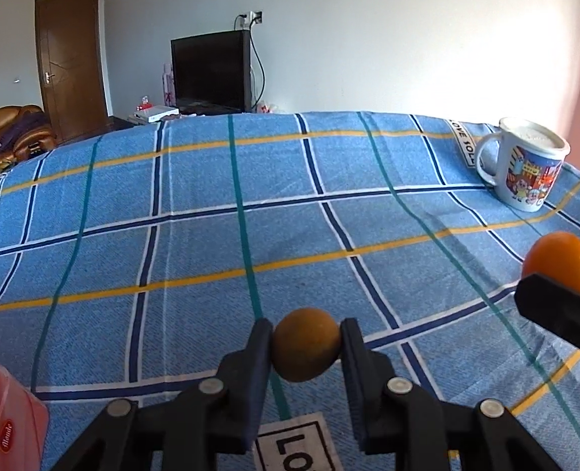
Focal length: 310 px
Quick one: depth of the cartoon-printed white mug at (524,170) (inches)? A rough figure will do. 11 in.
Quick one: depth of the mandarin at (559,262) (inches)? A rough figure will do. 3 in.
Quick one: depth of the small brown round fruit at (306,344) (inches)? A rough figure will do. 4 in.
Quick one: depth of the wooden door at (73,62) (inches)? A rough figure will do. 107 in.
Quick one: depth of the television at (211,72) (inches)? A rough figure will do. 59 in.
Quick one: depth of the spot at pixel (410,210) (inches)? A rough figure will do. 11 in.
